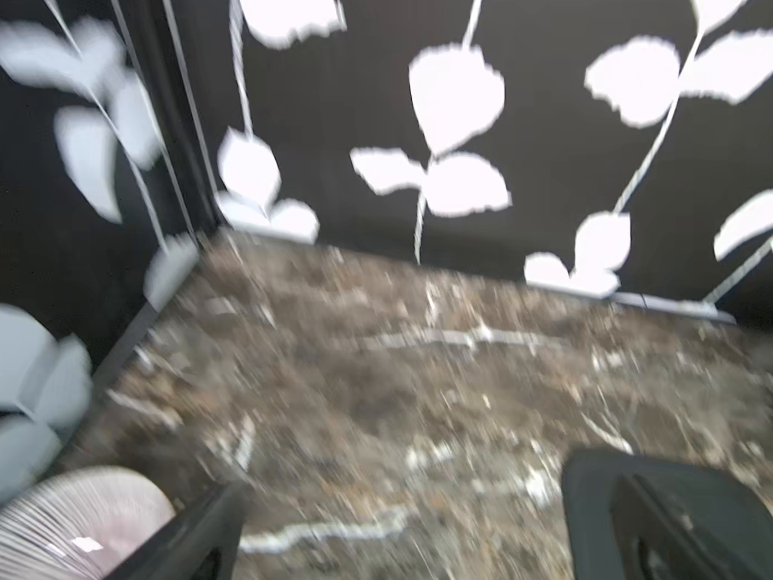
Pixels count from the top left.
Query: At what distance from the camera does the marble appear?
(A) 39.1 centimeters (B) 79.6 centimeters (C) 19.2 centimeters
Result: (A) 39.1 centimeters
Query: Does the end effector have to travel left to line up with the marble?
(A) Yes (B) No
Result: (A) Yes
